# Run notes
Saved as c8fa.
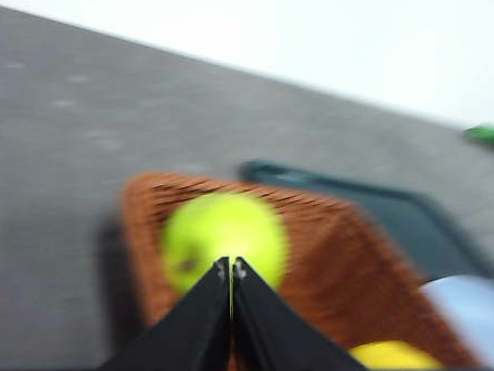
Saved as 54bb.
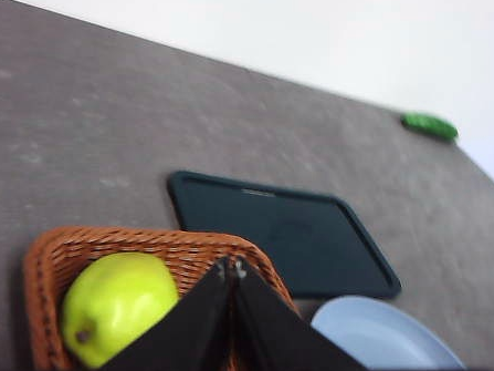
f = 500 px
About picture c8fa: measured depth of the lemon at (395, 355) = 10 inches
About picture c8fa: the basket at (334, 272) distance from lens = 15 inches
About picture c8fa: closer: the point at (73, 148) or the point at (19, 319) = The point at (19, 319)
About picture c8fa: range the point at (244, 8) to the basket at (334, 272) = 21 inches
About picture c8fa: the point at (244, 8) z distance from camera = 30 inches
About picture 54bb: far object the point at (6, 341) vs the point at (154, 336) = The point at (6, 341)
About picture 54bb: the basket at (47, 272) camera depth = 12 inches
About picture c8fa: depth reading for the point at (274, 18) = 31 inches
